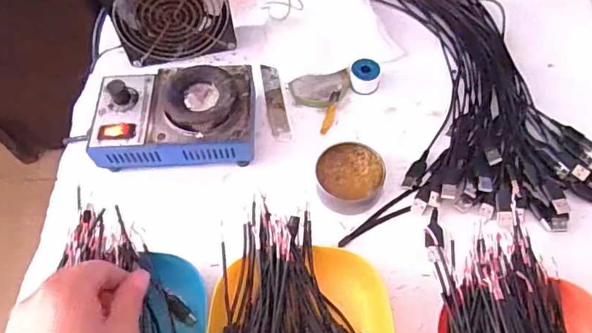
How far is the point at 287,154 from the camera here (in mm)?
491

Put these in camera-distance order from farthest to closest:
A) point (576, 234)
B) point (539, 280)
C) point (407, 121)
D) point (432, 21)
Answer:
point (432, 21), point (407, 121), point (576, 234), point (539, 280)

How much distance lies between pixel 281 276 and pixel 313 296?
30mm

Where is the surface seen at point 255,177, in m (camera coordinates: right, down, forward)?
(-0.039, 0.010, 0.483)

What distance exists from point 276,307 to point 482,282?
158 millimetres

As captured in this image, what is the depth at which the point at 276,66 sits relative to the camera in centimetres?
54.5

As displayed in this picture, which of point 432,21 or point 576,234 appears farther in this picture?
point 432,21

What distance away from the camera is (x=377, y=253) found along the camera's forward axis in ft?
1.40

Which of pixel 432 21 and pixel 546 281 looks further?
pixel 432 21

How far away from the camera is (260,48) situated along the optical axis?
1.838 ft

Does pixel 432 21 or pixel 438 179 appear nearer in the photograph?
pixel 438 179

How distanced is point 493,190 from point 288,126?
208mm

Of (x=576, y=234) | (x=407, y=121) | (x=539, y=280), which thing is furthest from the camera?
(x=407, y=121)

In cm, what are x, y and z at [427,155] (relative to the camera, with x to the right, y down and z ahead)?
(12.7, -1.0, 47.1)

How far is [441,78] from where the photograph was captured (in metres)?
0.52

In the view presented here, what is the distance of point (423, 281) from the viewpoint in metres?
0.41

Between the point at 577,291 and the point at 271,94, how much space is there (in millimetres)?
342

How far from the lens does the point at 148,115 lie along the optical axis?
47.0cm

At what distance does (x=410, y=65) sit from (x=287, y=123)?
152 millimetres

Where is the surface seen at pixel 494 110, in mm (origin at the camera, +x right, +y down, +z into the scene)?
(202, -57, 490)

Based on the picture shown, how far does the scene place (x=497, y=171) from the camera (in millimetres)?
443

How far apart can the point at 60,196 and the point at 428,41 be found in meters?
0.41

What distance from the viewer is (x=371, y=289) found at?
38.4 cm
